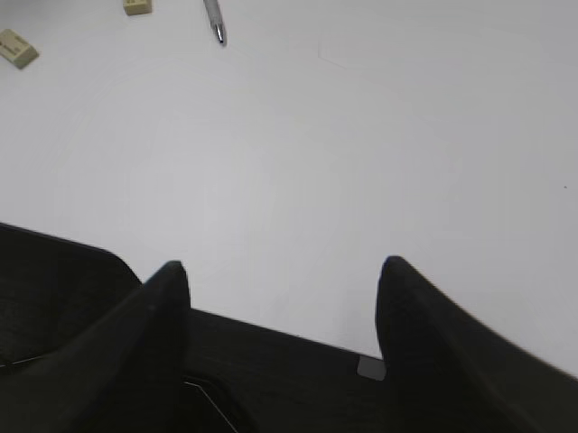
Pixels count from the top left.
How far would I have to move to get from the spot at pixel <247, 200> to the spot at pixel <446, 121> in a straight line in centimeters? Just the number.
Answer: 17.4
How far would I have to move to get from the spot at pixel <137, 301> to the spot at pixel <266, 351> in a straight line in centimeters? Just the number.
Answer: 95.9
How far would I have to move to get from the spot at pixel <171, 135> to the spot at pixel <265, 128> in a straight line in centimeters? Just the number.
Answer: 7.6
From the viewpoint of this shot, is the spot at pixel <446, 121> under 20 cm away?
Answer: Nope
Guess how far the spot at pixel <137, 301> is from the lens. (in centimeters) Just the number.
Answer: 9.4
Which of these two is further from the camera: the spot at pixel <266, 351>, the spot at pixel <247, 200>?
Answer: spot at pixel <266, 351>
Let me know the depth of the spot at pixel <265, 128>. (in centimeters) Just the number.
Answer: 35.8
